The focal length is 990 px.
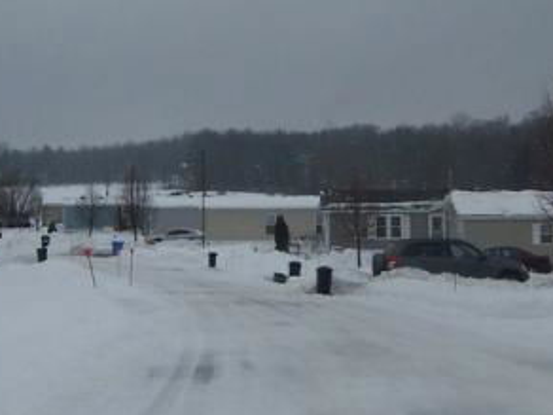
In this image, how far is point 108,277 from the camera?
1366 inches

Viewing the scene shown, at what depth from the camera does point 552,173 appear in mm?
33517

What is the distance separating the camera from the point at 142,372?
43.0ft

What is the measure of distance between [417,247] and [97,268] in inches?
599

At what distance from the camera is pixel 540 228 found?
46167 mm

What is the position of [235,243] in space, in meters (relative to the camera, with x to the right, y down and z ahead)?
(-3.03, 2.69, 74.18)

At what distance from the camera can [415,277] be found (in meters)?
31.3

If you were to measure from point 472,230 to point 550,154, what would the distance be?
14.7 meters

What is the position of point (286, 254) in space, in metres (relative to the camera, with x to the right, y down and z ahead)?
(0.53, 2.38, 49.81)

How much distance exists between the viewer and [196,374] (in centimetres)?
1299

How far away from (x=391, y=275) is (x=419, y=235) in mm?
23999

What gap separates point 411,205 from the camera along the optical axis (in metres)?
55.9

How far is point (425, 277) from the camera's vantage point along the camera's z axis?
31073 millimetres

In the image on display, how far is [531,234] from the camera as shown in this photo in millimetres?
46148

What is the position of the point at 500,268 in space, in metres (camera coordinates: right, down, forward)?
(7.27, 1.96, 31.94)
